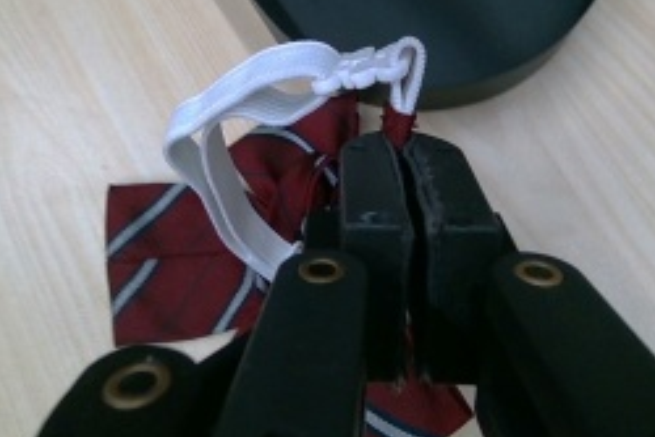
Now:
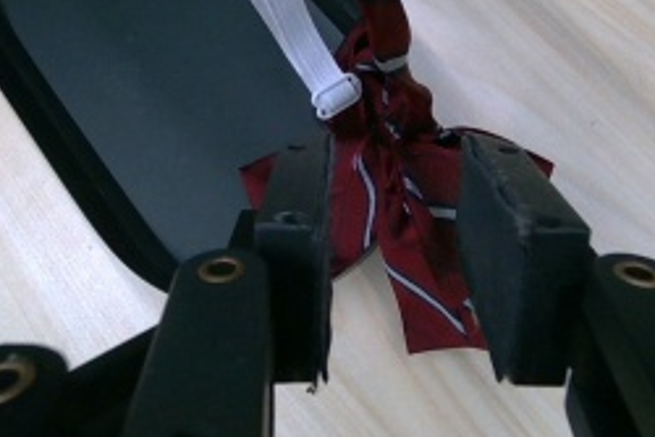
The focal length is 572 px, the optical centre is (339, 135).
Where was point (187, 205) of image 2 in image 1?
[339, 6]
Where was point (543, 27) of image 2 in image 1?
out of view
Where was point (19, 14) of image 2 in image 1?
out of view
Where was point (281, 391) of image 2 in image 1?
hidden
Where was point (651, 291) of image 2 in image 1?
on the gripper
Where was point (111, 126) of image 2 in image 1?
out of view
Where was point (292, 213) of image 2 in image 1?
on the gripper
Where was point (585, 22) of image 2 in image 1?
out of view
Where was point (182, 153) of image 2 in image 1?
out of view
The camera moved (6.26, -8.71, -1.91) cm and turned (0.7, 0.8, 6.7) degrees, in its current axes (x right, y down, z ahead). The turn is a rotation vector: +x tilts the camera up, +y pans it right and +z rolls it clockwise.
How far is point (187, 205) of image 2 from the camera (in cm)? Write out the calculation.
In image 1: (339, 6)
Lens distortion: small
Corrected for the turn = (339, 6) rotated by (-0.7, -0.8, -6.7) degrees = (316, 15)
Disparity in y = 15 - 205 = -190 px
Pixels from centre = 15 - 135 = -120 px
Depth = (focal length · move down - pixels from centre · move ahead) / disparity = (572 · (-8.71) - (-120) · (-1.91)) / (-190) = (-4982.12 - 229.2) / (-190) = -5211.32 / (-190) = 27.4 cm
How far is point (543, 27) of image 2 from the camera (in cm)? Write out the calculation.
In image 1: out of view, so can't triangulate
Depth ≈ 28.4 cm
